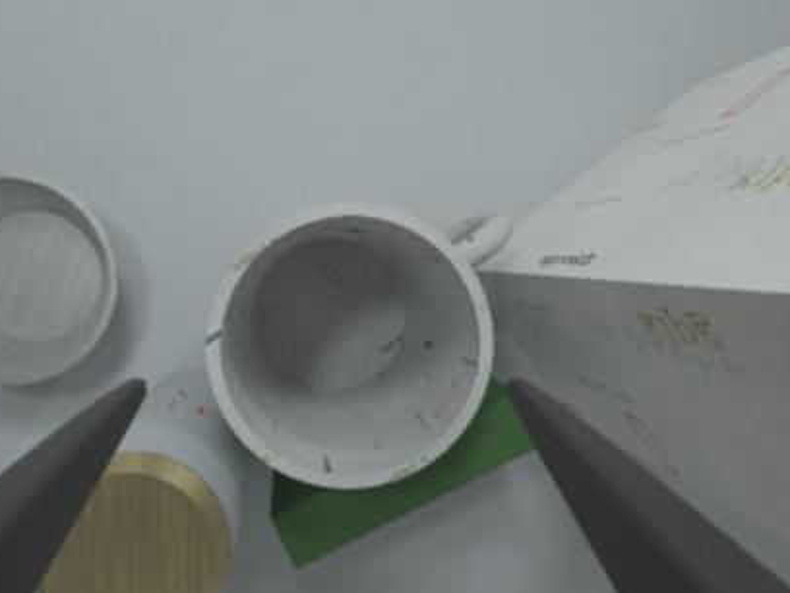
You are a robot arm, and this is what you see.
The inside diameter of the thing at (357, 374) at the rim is 8 cm.
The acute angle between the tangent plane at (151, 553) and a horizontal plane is 0°.
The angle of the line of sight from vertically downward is 10°.
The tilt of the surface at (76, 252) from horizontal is 0°.
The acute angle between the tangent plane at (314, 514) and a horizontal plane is 0°.
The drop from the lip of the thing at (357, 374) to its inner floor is 11 cm.
